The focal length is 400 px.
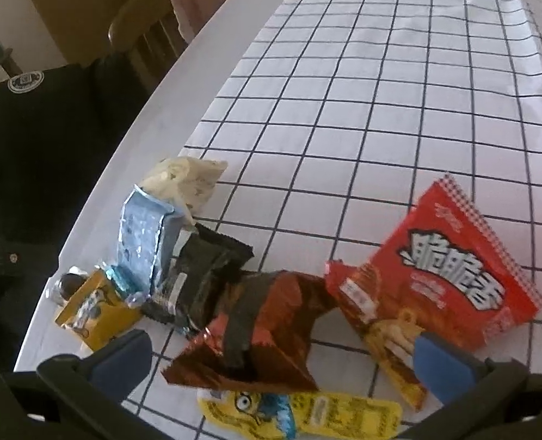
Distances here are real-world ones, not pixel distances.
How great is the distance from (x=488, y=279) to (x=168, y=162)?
0.778ft

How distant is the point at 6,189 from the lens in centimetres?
57.4

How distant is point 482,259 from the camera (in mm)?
200

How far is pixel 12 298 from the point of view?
519 mm

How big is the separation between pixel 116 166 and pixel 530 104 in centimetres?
41.5

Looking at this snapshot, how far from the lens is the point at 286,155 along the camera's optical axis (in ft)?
1.12

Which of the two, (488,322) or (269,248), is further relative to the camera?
(269,248)

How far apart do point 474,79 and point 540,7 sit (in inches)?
9.63

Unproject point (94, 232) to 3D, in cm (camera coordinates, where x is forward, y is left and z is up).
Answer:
(34.9, 16.2, -1.0)

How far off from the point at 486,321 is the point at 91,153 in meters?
0.65

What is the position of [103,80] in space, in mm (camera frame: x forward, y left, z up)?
(675, 311, 260)

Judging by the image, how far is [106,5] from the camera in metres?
2.10

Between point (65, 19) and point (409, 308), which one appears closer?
point (409, 308)

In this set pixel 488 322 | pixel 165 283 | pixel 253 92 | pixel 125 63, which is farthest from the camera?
pixel 125 63

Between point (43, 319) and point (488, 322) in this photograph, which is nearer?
point (488, 322)

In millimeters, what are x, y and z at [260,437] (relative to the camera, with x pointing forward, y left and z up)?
(205, 7, -122)

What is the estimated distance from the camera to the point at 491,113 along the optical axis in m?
0.32

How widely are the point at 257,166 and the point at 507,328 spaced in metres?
0.23

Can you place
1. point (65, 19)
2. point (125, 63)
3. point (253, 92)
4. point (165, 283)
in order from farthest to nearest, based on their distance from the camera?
point (65, 19) → point (125, 63) → point (253, 92) → point (165, 283)

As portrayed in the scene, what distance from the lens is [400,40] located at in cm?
41.4

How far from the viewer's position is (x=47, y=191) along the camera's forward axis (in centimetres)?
60.6

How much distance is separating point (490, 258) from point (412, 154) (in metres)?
0.13

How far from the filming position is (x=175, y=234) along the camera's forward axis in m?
0.28
